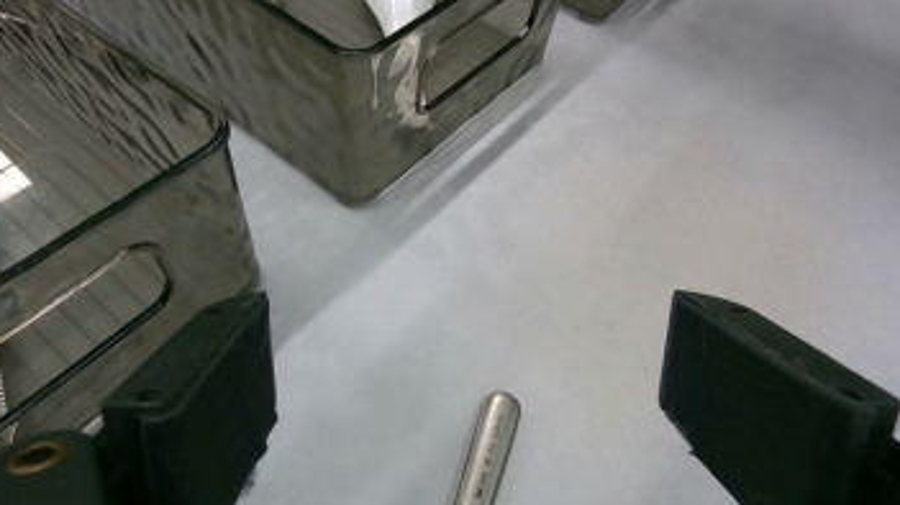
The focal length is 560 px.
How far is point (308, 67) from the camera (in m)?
0.19
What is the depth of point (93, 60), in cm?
18.4
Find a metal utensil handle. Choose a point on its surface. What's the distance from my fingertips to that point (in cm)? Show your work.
Where the fingertips would meet: at (472, 322), depth: about 11.4 cm
Metal utensil handle: at (478, 480), depth: about 18.0 cm
Forward = object depth - fingertip depth = 18.0 - 11.4 = 6.6 cm
Right of the fingertips: about 0.7 cm
Down from the fingertips: about 5.6 cm
Total distance = sqrt(forward^2 + right^2 + down^2) = sqrt(6.6^2 + 0.7^2 + 5.6^2) = 8.7 cm
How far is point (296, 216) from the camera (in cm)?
23.3
